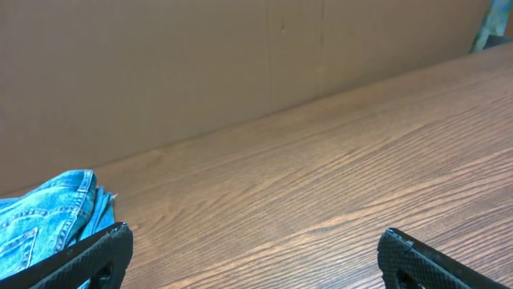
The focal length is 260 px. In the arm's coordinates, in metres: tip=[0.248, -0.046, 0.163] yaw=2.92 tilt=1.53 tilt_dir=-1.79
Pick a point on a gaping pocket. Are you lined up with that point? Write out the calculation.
Gaping pocket: at (14, 249)
Going straight down, the gripper lands: below the image
Offset right in the image ≈ -0.321 m
Offset up in the image ≈ 0.148 m
Image right, in the arm's axes = (cos(yaw), sin(yaw)) = (cos(2.92), sin(2.92)) = (-0.976, 0.220)
Image up, in the arm's axes = (-sin(yaw), cos(yaw)) = (-0.220, -0.976)
Move = offset right · image right + offset up · image up = -0.321 · (-0.976, 0.220) + 0.148 · (-0.220, -0.976) = (0.281, -0.215) m
New position = tip + move = (0.248, -0.046) + (0.281, -0.215) = (0.529, -0.261) m
Distance to move = √(0.281² + (-0.215)²) = 0.354 m
Lined up (within 0.02 m)? 0.354 ≥ 0.02, so no
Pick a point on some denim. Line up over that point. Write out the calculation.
Denim: at (62, 211)
Going straight down, the gripper lands: below the image
Offset right in the image ≈ -0.282 m
Offset up in the image ≈ 0.192 m
Image right, in the arm's axes = (cos(yaw), sin(yaw)) = (cos(2.92), sin(2.92)) = (-0.976, 0.220)
Image up, in the arm's axes = (-sin(yaw), cos(yaw)) = (-0.220, -0.976)
Move = offset right · image right + offset up · image up = -0.282 · (-0.976, 0.220) + 0.192 · (-0.220, -0.976) = (0.233, -0.249) m
New position = tip + move = (0.248, -0.046) + (0.233, -0.249) = (0.481, -0.295) m
Distance to move = √(0.233² + (-0.249)²) = 0.341 m
Lined up to begin with (within 0.02 m)? 0.341 ≥ 0.02, so no
